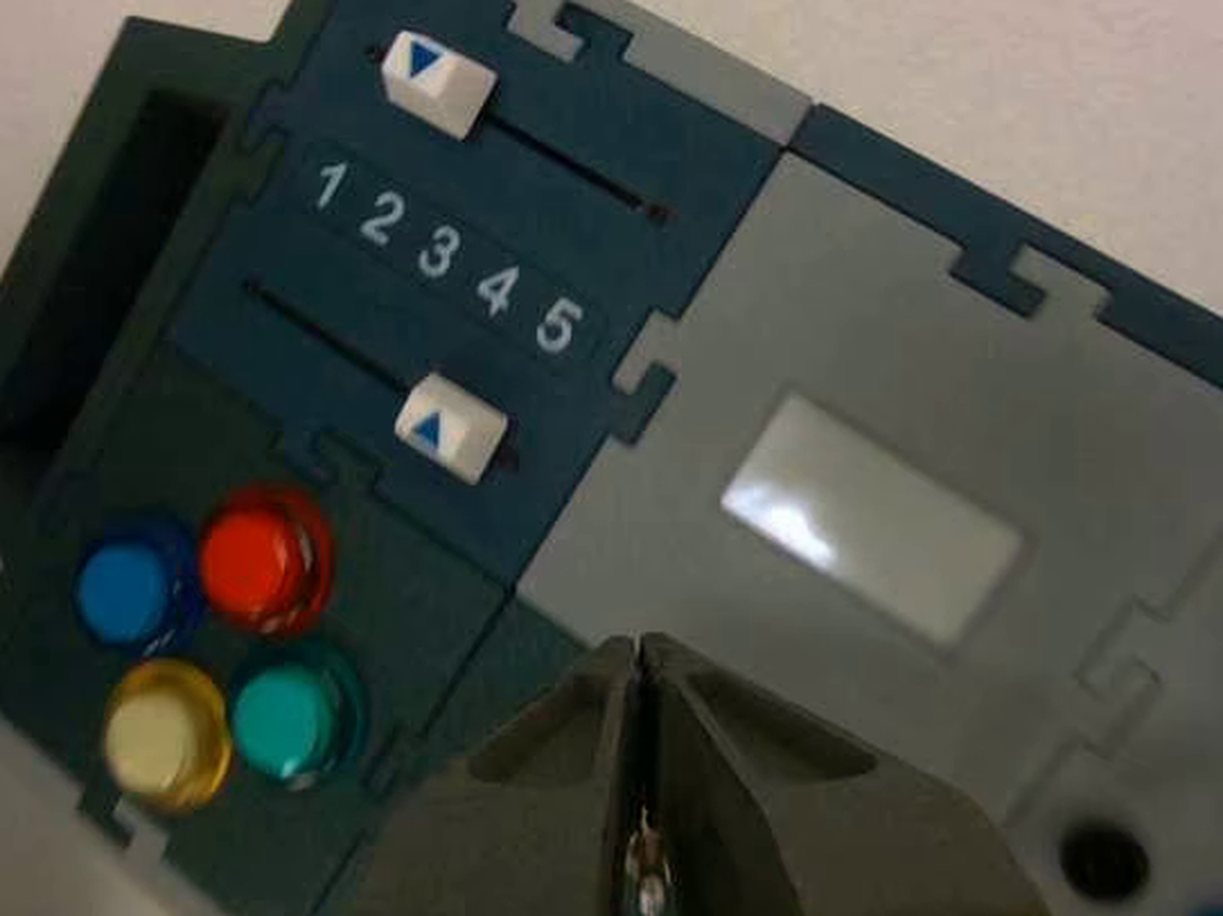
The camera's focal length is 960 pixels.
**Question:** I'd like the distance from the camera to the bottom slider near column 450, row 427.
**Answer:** It's 0.179 m away.

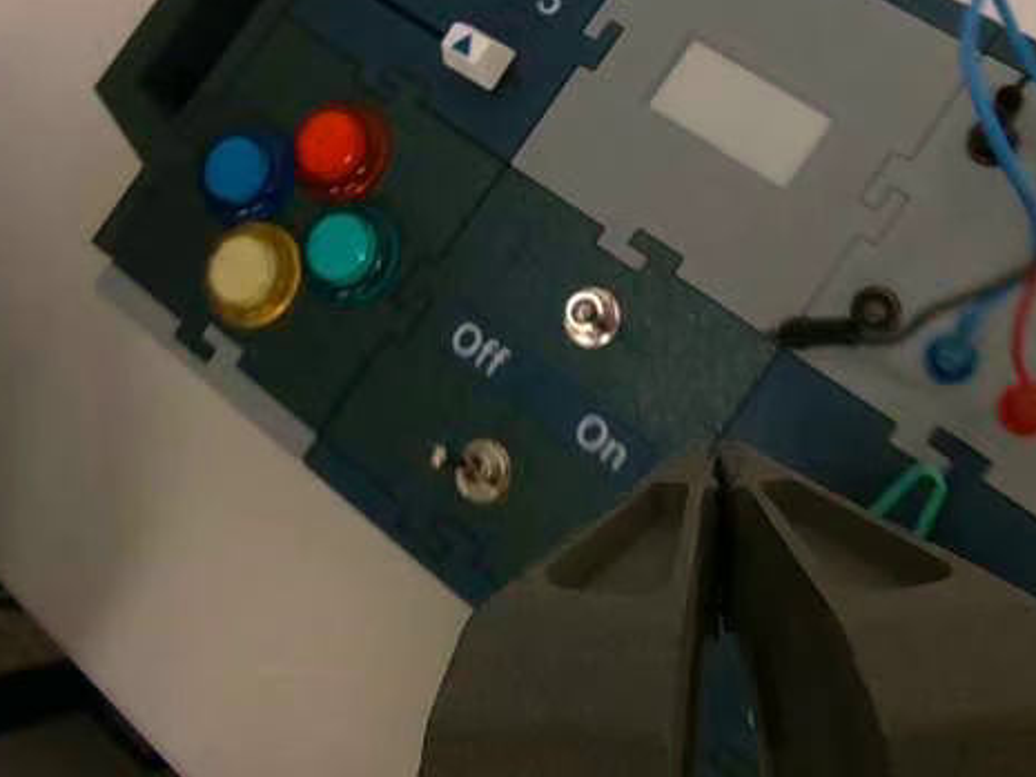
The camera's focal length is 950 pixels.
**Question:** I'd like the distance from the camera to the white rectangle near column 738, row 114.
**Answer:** It's 0.273 m away.

